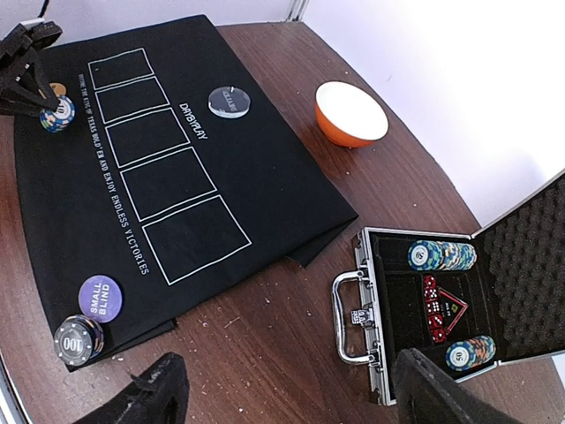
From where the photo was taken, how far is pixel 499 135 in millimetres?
408

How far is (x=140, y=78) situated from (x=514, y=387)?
0.779 metres

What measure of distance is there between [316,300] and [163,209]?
0.633 ft

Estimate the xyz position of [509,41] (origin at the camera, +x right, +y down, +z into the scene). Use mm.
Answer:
(351, -265, 327)

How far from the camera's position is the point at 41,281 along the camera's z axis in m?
0.223

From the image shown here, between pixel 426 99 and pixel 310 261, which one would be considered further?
pixel 426 99

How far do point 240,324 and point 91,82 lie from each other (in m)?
0.396

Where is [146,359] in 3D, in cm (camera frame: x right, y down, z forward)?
(-13.0, 14.0, 23.5)

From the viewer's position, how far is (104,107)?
342mm

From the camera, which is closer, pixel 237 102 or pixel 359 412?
pixel 359 412

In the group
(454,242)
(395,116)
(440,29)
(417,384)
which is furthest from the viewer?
(395,116)

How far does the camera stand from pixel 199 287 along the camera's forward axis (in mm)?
274

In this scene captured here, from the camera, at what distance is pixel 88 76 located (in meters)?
0.355

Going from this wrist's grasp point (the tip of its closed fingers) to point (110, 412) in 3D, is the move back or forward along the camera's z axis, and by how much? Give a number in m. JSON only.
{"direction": "back", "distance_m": 0.039}

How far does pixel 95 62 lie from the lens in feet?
1.216

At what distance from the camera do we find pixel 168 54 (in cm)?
42.2

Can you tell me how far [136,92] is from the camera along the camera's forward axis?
0.370 metres

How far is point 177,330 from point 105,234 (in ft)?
0.403

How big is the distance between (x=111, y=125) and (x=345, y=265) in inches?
13.57

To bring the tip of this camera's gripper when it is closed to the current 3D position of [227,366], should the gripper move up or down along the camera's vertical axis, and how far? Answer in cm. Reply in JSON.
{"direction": "down", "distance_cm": 9.4}

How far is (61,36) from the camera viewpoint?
1.155ft

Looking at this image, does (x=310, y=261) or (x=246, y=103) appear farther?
(x=246, y=103)

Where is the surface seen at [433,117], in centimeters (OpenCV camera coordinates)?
(27.6, -17.4, 49.7)

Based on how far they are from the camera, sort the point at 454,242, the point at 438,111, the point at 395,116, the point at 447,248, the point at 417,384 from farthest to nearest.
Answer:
the point at 395,116, the point at 438,111, the point at 454,242, the point at 447,248, the point at 417,384

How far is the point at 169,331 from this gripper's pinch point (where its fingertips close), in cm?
20.7

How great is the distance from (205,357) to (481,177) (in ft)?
1.683

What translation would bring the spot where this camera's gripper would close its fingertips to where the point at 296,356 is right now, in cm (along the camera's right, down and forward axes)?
(0.8, 9.5, 19.0)
